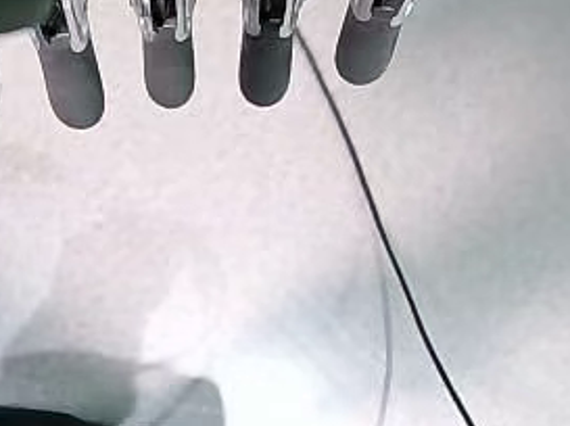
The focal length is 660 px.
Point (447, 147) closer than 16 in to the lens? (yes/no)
no
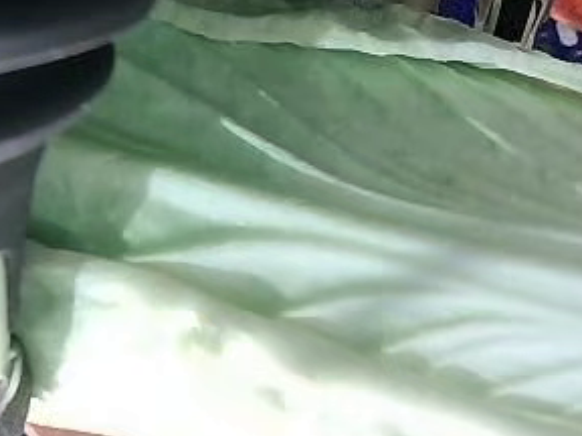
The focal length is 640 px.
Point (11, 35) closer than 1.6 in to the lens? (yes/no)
no
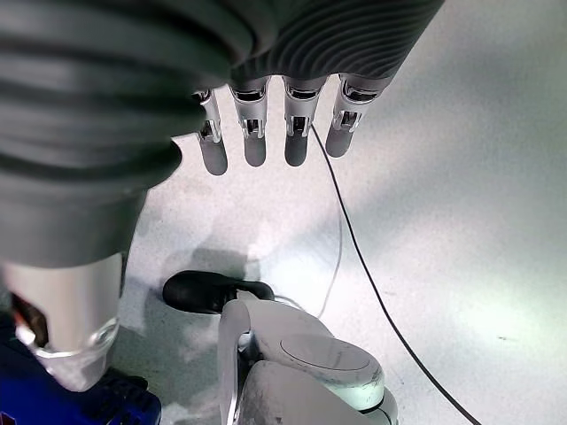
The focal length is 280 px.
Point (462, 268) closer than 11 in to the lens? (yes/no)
no
